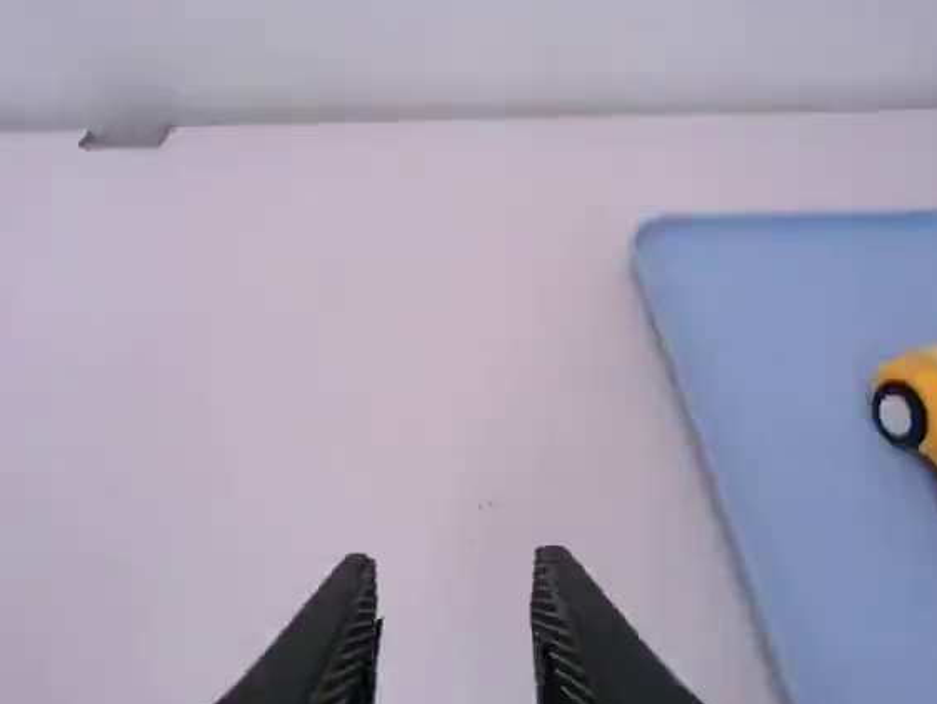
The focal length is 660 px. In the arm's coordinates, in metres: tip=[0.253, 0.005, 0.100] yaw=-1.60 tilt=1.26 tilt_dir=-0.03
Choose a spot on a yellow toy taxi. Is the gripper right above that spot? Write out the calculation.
Yellow toy taxi: at (927, 397)
Where the gripper would land: below the picture
Error right in the picture: about 0.189 m
Error up in the picture: about 0.131 m
Picture right, in the arm's axes = (cos(yaw), sin(yaw)) = (cos(-1.60), sin(-1.60)) = (-0.029, -1.000)
Picture up, in the arm's axes = (-sin(yaw), cos(yaw)) = (1.000, -0.029)
Move = error right * picture right + error up * picture up = 0.189 * (-0.029, -1.000) + 0.131 * (1.000, -0.029) = (0.126, -0.193) m
New position = tip + move = (0.253, 0.005) + (0.126, -0.193) = (0.379, -0.188) m
Length of the move = sqrt(0.126^2 + (-0.193)^2) = 0.230 m
Lined up (within 0.02 m)? 0.230 >= 0.02, so no
